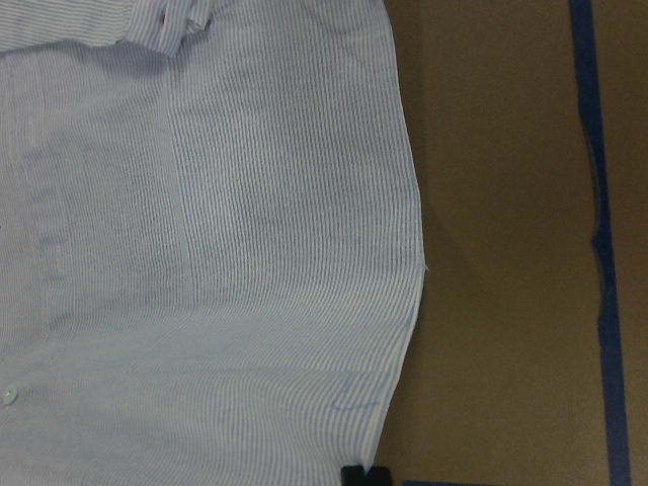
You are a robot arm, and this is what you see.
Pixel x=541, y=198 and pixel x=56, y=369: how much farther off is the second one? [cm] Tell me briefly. by 9.2 cm
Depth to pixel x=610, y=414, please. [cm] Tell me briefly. Somewhere near 24.5 cm.
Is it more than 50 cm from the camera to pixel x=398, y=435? No
